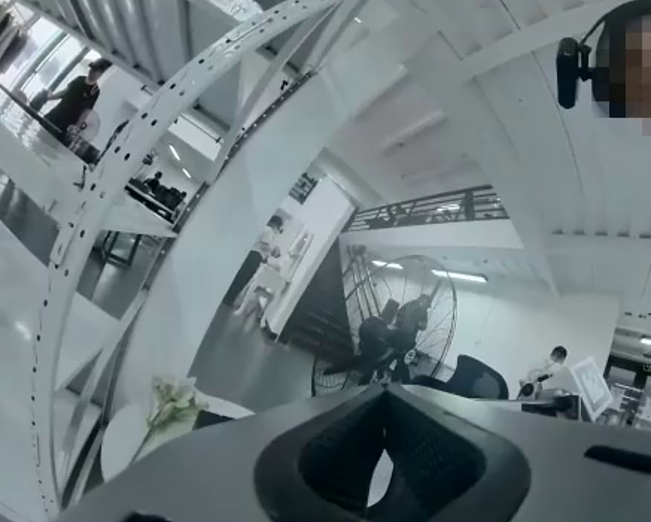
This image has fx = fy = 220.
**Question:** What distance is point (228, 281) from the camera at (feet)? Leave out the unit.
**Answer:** 2.4

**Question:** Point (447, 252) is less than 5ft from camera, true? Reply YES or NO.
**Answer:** NO

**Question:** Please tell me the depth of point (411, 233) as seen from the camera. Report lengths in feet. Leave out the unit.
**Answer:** 12.5

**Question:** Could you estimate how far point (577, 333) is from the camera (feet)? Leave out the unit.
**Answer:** 5.3

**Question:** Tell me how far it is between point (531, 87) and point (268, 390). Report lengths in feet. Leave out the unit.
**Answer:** 12.3

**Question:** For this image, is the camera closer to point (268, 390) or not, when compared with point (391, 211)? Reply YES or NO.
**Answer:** YES

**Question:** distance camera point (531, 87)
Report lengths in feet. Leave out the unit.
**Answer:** 2.8

